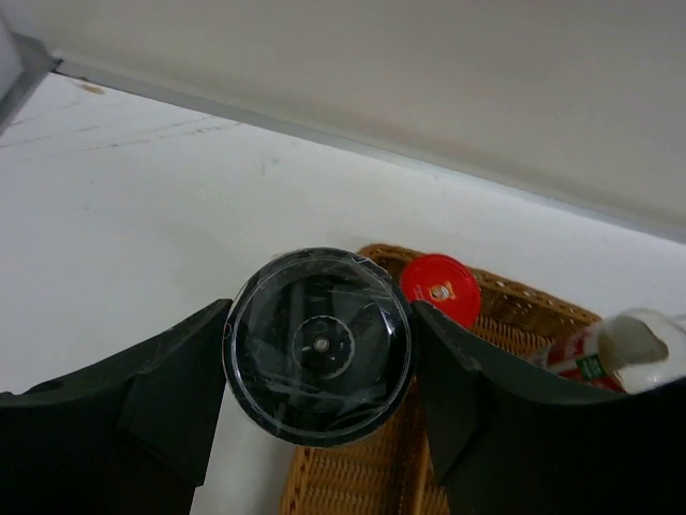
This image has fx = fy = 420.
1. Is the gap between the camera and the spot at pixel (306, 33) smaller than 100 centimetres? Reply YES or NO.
YES
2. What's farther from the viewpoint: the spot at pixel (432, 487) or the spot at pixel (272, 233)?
the spot at pixel (272, 233)
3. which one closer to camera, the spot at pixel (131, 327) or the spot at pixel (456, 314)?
the spot at pixel (456, 314)
